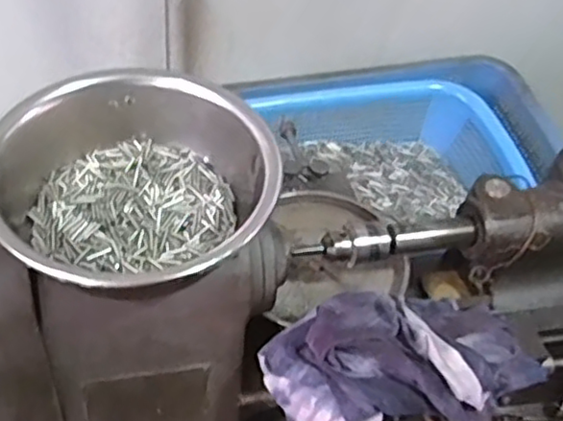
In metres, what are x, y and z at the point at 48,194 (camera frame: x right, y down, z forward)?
(-0.160, -0.012, 0.427)

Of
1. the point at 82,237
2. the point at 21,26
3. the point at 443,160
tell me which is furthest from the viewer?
the point at 443,160

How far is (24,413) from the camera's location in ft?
1.50

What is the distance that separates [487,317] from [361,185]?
0.34 meters

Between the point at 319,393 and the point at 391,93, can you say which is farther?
the point at 391,93

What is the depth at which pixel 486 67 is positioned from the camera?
2.781ft

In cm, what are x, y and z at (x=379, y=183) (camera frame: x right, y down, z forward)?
(11.2, -2.9, 80.8)

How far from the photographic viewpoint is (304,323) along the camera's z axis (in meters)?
0.46

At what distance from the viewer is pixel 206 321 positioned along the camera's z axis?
1.495 feet

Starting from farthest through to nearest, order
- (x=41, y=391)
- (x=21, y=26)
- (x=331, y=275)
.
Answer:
(x=21, y=26), (x=331, y=275), (x=41, y=391)

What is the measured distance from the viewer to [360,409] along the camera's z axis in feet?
1.39

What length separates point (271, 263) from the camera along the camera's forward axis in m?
0.46

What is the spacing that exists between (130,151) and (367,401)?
0.24m

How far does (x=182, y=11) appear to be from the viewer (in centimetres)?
82.4

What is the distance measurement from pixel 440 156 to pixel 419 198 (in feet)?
0.31

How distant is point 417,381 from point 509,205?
0.17m

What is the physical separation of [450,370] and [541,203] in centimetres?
16.6

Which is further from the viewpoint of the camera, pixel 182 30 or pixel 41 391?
pixel 182 30

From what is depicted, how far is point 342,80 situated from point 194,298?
43.6 centimetres

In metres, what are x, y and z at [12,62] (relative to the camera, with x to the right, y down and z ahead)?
(-0.340, -0.188, 0.794)

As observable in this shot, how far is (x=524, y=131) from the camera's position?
31.72 inches

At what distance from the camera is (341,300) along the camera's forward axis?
0.46 metres

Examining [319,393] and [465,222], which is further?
[465,222]
